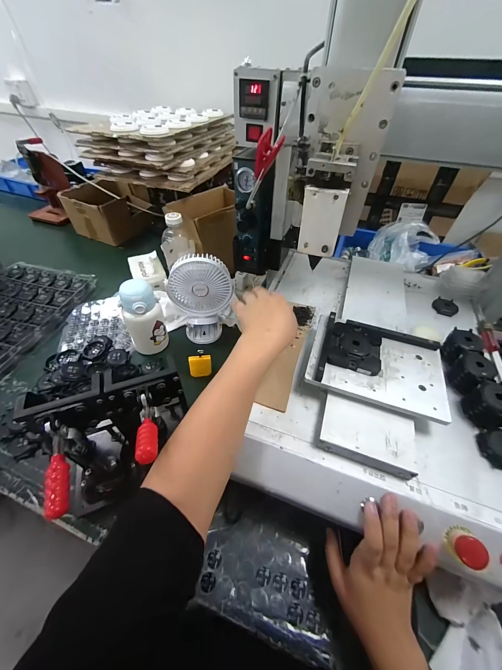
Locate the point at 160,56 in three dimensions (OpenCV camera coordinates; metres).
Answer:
(-0.420, -1.291, 1.173)

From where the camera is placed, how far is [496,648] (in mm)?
329

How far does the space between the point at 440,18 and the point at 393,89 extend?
302mm

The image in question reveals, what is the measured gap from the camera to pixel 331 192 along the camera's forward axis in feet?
1.070

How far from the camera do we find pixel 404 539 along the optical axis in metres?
0.297

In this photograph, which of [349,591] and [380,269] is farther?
[380,269]

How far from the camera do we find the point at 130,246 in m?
1.005

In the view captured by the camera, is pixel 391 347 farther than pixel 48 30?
No

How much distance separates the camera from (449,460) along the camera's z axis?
34.9 cm

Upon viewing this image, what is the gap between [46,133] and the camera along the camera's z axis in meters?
1.258

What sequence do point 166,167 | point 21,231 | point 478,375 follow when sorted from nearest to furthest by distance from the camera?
point 478,375, point 166,167, point 21,231

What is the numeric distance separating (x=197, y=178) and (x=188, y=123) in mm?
166

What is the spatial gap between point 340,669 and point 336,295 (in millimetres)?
572

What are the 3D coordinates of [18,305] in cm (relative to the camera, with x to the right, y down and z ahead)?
(-64.1, -8.2, 70.7)

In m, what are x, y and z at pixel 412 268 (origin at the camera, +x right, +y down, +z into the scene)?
(0.508, -0.209, 0.791)

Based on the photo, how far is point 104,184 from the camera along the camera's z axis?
41.39 inches

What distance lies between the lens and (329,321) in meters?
0.452

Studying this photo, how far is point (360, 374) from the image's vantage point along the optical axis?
0.386 meters

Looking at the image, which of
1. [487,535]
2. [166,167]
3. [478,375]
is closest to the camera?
[487,535]

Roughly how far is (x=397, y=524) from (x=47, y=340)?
800 mm

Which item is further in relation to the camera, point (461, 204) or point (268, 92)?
point (461, 204)

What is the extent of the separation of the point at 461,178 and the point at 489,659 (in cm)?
101.7

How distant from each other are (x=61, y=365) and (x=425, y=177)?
1.122 meters
